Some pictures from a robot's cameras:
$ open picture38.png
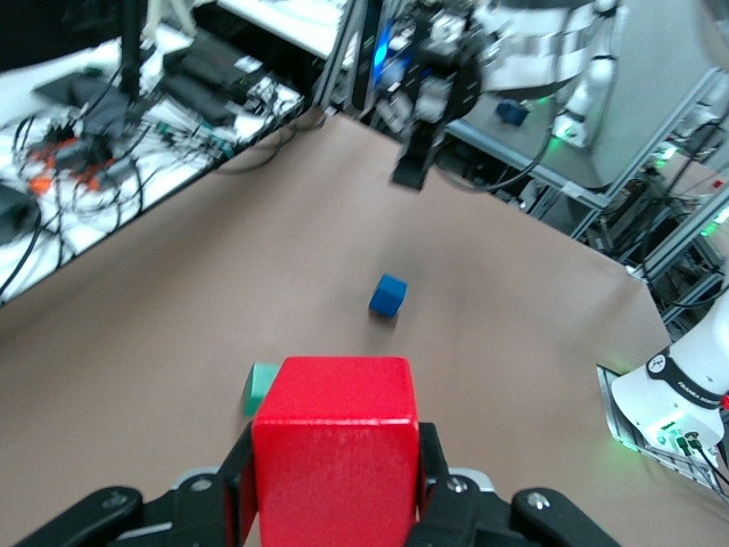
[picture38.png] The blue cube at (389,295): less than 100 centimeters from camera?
yes
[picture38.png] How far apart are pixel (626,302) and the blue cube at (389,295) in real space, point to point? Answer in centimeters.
87.2
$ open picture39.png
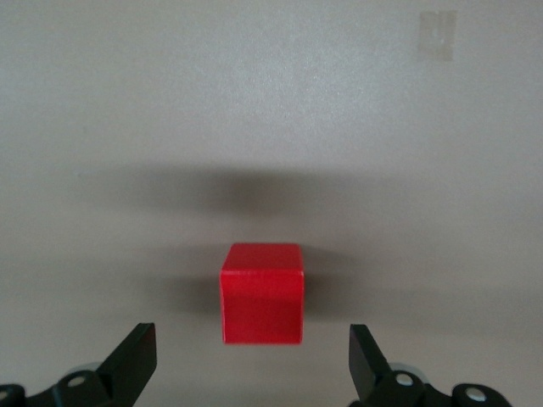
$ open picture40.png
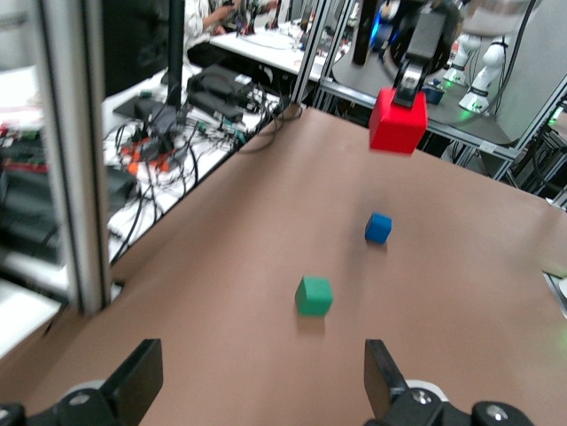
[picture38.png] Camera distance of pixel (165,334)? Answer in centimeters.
61.4
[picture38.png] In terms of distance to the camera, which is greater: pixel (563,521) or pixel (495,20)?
pixel (495,20)
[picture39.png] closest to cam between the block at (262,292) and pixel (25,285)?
block at (262,292)
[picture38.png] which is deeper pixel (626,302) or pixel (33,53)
pixel (626,302)
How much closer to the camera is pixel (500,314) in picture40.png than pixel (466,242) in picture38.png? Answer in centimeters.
40.0
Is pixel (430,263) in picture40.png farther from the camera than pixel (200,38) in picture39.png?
yes
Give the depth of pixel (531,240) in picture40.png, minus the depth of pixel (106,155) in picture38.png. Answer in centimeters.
34.9
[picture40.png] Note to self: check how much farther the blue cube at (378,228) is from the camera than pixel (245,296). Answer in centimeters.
22.7
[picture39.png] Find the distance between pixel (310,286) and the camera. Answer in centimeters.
24.4
